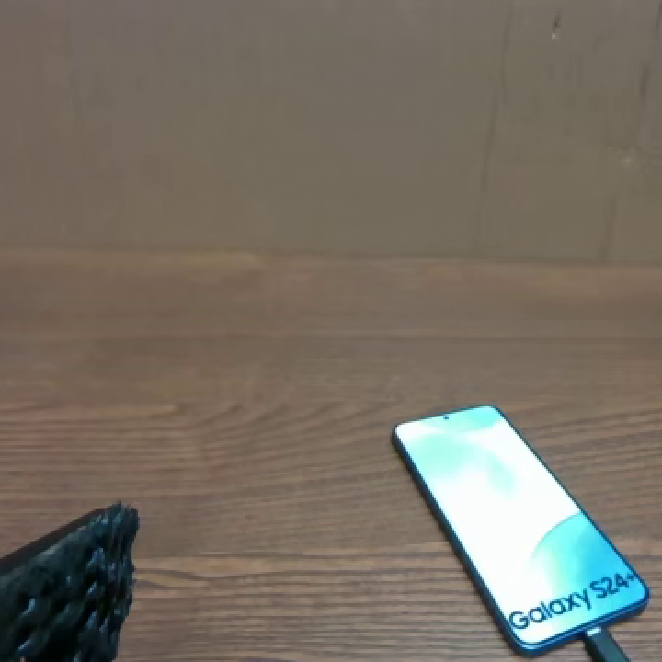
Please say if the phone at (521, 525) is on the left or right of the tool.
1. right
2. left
1
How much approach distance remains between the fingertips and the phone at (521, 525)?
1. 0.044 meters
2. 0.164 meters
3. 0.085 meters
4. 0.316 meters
2
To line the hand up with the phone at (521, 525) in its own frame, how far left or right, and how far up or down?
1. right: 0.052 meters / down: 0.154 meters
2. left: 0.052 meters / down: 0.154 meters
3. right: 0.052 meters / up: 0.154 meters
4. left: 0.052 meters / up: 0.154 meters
1
